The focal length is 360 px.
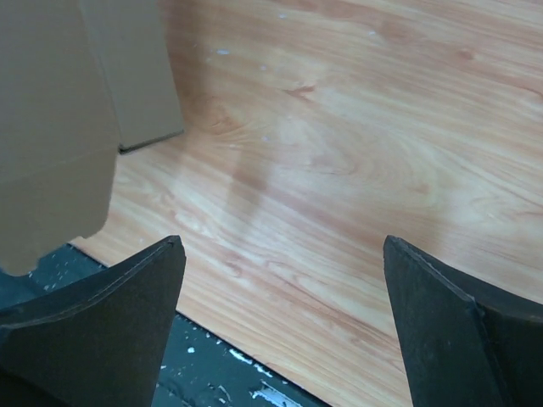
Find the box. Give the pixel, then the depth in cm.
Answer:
(20,119), 16.5 cm

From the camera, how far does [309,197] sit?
26.7 centimetres

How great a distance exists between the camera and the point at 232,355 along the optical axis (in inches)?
11.45

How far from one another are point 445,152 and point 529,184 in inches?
2.10

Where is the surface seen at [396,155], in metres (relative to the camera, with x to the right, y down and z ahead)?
(0.086, -0.033, 0.245)

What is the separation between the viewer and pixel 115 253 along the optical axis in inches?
13.05

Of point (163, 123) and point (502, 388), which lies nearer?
point (502, 388)

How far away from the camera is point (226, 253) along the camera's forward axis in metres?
0.292

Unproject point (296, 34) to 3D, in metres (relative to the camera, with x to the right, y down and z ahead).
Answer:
(0.019, -0.125, 0.267)

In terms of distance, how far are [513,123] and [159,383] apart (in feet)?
1.089

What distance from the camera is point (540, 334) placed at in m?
0.055

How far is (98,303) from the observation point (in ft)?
0.275

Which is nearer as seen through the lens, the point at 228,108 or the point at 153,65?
the point at 153,65

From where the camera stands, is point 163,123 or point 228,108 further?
point 228,108

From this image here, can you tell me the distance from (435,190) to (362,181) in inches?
1.89

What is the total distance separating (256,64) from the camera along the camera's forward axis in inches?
10.97

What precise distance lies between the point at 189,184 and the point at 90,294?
0.720 ft

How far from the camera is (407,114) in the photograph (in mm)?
242
